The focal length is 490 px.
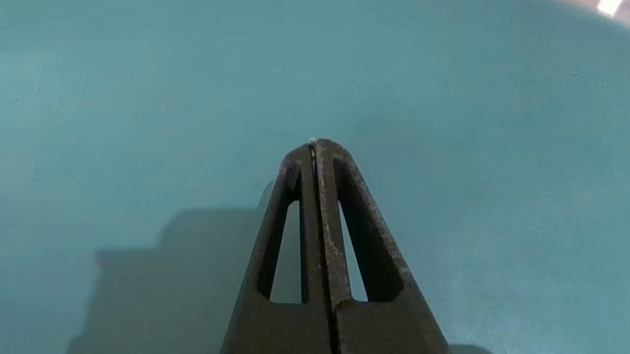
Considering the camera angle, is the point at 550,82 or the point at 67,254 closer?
the point at 67,254

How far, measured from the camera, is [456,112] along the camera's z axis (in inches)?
7.65

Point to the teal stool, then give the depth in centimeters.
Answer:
(93,127), 18.1 centimeters

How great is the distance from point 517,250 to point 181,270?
0.114 m

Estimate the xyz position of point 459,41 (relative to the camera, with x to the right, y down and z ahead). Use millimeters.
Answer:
(60, -57, 208)

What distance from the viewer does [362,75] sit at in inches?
7.81

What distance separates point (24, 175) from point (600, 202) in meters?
0.211

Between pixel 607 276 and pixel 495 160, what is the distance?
53 mm

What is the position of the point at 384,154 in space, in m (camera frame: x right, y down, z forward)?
(0.026, -0.008, 0.183)

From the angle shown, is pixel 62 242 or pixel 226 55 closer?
pixel 62 242

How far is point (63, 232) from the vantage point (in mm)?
161

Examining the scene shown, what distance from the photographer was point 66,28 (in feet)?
0.673

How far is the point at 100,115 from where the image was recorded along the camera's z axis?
0.602ft

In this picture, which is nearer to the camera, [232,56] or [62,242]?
[62,242]

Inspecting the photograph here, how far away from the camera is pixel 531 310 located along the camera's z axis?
6.30 inches

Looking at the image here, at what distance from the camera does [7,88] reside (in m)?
0.189

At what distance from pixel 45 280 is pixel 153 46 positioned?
0.343 feet

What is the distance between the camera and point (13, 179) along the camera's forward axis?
0.557 feet
